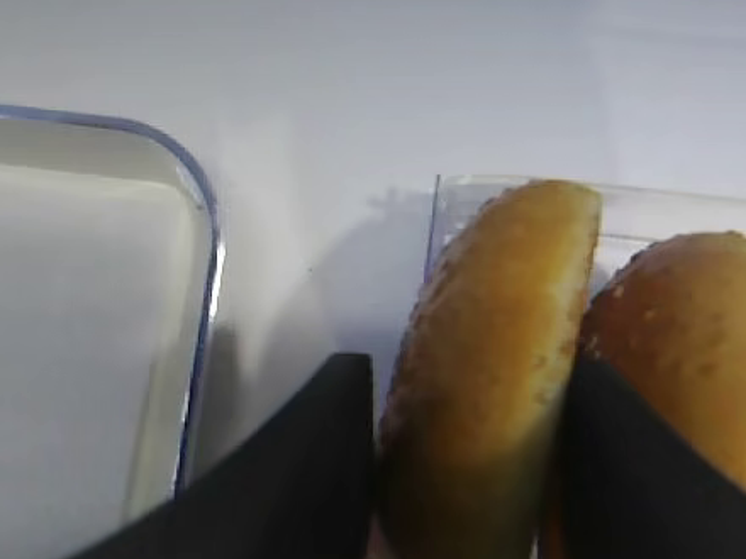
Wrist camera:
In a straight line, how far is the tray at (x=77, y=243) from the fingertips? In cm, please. The separation between the fingertips and the tray at (x=77, y=243) measures 14.4cm.
